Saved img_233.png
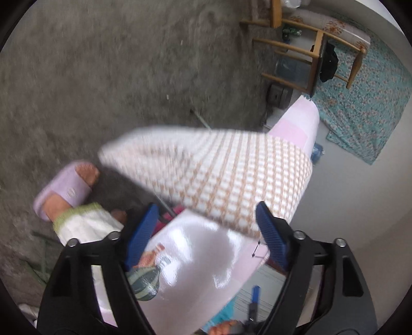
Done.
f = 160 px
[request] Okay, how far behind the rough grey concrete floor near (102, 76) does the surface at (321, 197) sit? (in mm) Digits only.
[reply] 1528
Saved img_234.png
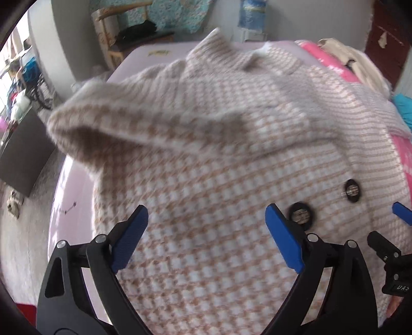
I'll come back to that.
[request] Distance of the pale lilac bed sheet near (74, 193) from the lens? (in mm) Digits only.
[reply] 136
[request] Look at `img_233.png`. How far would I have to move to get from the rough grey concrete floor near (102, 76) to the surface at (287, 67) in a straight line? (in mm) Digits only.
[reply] 1456
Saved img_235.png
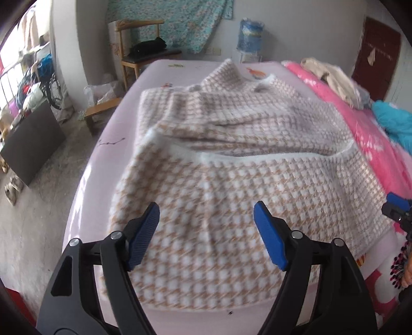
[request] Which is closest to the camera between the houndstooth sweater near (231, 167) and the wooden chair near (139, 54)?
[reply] houndstooth sweater
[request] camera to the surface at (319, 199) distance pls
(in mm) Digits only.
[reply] 150
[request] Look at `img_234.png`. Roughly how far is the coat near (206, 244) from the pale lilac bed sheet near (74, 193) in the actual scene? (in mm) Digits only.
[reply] 159
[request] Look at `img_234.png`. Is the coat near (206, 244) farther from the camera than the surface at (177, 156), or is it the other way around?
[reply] surface at (177, 156)
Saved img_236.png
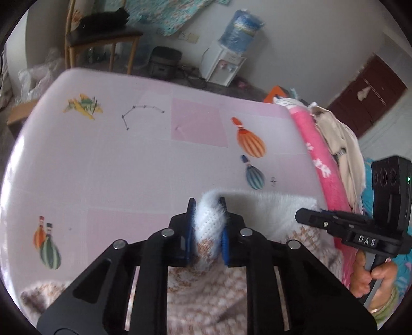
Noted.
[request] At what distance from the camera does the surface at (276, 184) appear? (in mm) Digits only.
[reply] 253
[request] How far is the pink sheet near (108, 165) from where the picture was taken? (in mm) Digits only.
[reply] 158
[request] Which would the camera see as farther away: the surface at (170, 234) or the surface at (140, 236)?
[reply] surface at (140, 236)
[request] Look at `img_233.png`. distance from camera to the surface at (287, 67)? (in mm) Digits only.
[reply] 1122
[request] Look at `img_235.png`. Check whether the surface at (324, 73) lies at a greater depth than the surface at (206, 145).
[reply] Yes.
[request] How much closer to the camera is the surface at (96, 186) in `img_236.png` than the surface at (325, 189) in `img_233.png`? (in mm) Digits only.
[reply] 1592
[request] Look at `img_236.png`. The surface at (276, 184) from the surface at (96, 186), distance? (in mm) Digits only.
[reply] 265
